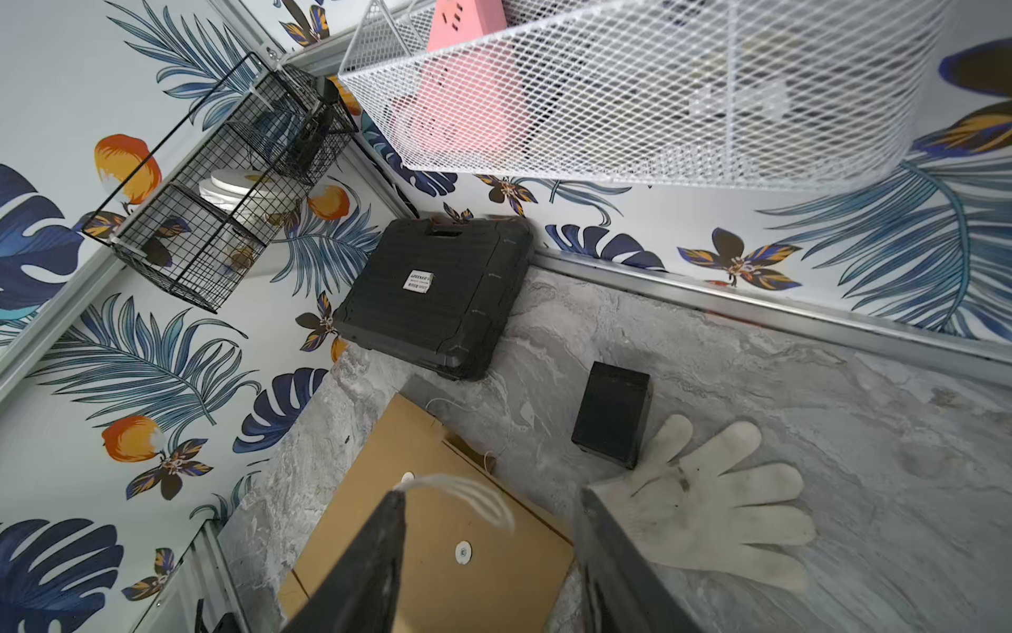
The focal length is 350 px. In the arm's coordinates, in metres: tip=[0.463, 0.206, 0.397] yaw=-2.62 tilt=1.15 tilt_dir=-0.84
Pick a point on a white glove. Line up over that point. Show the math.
White glove: pixel (687, 510)
Spot straight below the gripper: (638, 573)
Offset right in the picture ≈ 0.062 m
Offset up in the picture ≈ 0.052 m
Picture right, in the arm's axes = (cos(yaw), sin(yaw)) = (cos(-2.62), sin(-2.62)) = (-0.867, -0.498)
Picture up, in the arm's axes = (-sin(yaw), cos(yaw)) = (0.498, -0.867)
Move = offset right * picture right + offset up * picture up = 0.062 * (-0.867, -0.498) + 0.052 * (0.498, -0.867) = (-0.028, -0.076) m
Goal = tip + move = (0.463, 0.206) + (-0.028, -0.076) = (0.435, 0.130) m
Length of the move = sqrt((-0.028)^2 + (-0.076)^2) = 0.081 m
Lined up already (within 0.02 m)? 0.081 >= 0.02, so no
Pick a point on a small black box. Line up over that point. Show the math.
Small black box: pixel (616, 396)
Spot straight below the gripper: (638, 573)
Offset right in the picture ≈ 0.017 m (measured parallel to the ground, though from here the point appears left of the landing spot)
Offset up in the picture ≈ 0.164 m
Picture right, in the arm's axes = (cos(yaw), sin(yaw)) = (cos(-2.62), sin(-2.62)) = (-0.867, -0.498)
Picture up, in the arm's axes = (-sin(yaw), cos(yaw)) = (0.498, -0.867)
Move = offset right * picture right + offset up * picture up = 0.017 * (-0.867, -0.498) + 0.164 * (0.498, -0.867) = (0.067, -0.151) m
Goal = tip + move = (0.463, 0.206) + (0.067, -0.151) = (0.530, 0.055) m
Length of the move = sqrt(0.067^2 + (-0.151)^2) = 0.165 m
Lined up already (within 0.02 m)? 0.165 >= 0.02, so no
